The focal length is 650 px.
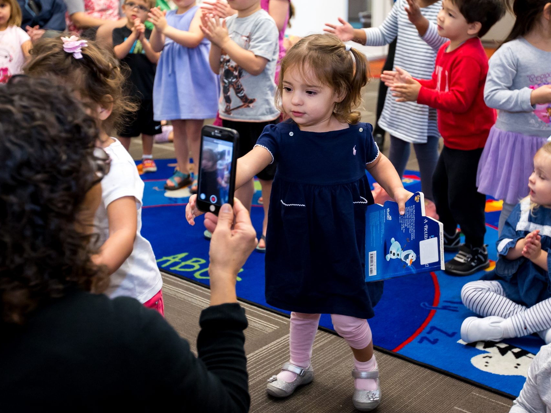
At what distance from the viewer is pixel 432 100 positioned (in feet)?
7.87

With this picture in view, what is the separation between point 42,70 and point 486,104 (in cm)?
160

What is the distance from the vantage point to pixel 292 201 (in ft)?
5.41

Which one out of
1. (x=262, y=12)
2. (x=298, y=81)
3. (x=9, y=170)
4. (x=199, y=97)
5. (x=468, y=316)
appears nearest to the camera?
(x=9, y=170)

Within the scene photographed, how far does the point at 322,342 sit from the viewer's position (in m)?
2.10

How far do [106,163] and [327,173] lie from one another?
0.86m

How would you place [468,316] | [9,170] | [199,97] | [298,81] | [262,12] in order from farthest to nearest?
1. [199,97]
2. [262,12]
3. [468,316]
4. [298,81]
5. [9,170]

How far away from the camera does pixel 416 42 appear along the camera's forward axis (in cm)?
281

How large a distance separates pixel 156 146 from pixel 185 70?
1.48 m

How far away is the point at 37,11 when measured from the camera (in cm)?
467

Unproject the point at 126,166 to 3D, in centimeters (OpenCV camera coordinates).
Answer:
(-31, -8, 134)

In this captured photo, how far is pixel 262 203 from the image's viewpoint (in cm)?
335

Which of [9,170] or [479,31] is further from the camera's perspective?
[479,31]

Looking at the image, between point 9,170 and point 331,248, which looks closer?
point 9,170

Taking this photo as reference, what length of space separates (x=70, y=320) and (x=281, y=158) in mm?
1005

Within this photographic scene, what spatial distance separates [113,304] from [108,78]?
88 cm

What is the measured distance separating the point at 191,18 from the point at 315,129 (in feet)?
6.22

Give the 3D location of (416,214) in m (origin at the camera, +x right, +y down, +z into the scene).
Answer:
(0.37, 0.02, 1.70)

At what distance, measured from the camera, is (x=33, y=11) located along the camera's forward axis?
462cm

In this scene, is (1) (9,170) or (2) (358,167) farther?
(2) (358,167)

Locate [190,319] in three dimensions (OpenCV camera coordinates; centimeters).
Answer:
(-29, 39, 226)

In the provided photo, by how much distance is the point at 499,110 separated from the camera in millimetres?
2450

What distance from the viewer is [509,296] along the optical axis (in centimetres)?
222
